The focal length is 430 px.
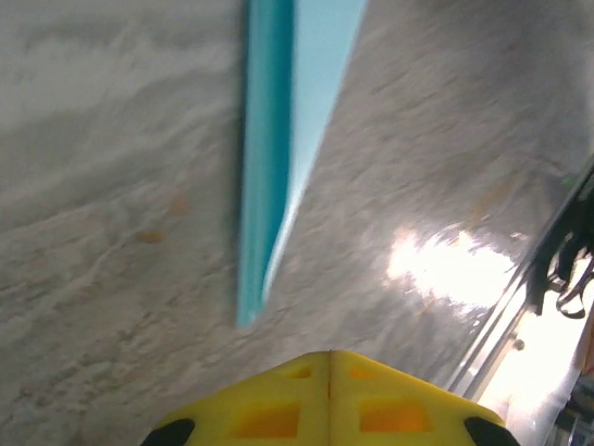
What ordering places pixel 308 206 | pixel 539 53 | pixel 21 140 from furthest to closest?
pixel 539 53, pixel 308 206, pixel 21 140

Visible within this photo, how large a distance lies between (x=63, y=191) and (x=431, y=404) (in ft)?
0.22

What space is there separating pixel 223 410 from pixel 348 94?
0.08m

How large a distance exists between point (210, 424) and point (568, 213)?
0.34 m

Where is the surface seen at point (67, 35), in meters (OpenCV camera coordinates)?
(-0.033, -0.027, 0.062)

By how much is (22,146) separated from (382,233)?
10.2 centimetres

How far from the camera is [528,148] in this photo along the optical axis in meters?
0.21

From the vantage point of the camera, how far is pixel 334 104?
0.343ft

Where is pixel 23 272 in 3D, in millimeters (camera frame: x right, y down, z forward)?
(-42, 8, 68)

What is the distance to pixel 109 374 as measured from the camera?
83 millimetres

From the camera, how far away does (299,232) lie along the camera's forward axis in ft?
0.36

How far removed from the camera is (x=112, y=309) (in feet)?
0.26

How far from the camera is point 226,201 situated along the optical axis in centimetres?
9.1

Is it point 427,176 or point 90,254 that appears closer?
point 90,254

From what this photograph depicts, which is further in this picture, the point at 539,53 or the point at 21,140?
the point at 539,53

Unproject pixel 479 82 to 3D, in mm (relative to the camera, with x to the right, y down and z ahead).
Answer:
(68, -53, 155)

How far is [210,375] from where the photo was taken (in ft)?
0.34

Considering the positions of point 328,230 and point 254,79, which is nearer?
point 254,79

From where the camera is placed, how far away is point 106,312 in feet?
0.26

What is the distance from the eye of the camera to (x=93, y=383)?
8.2cm

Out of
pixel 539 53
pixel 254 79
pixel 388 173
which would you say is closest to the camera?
pixel 254 79

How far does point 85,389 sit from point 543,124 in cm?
23.8

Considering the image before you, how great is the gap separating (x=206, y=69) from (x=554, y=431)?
0.83 metres
